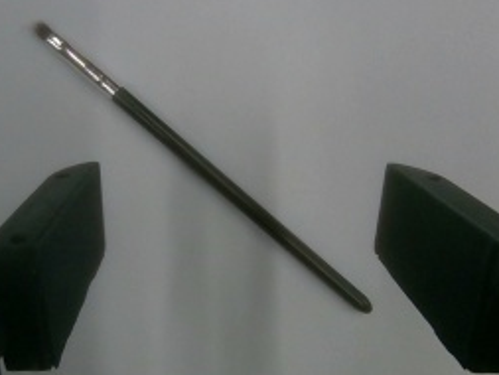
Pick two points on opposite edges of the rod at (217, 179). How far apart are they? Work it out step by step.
True size ~ 15.0 cm
Edges: (38, 24), (369, 310)
Size in the image = sqrt((369 - 38)**2 + (310 - 24)**2) = 437 px
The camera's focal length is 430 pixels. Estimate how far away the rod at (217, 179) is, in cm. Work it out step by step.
Depth = focal length * true size / size in the image = 430 * 15.0 / 437 = 14.8 cm
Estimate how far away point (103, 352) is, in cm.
13.9
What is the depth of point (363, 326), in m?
0.15
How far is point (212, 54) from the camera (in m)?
0.15
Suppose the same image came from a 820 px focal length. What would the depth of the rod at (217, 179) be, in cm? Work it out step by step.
Depth = focal length * true size / size in the image = 820 * 15.0 / 437 = 28.1 cm
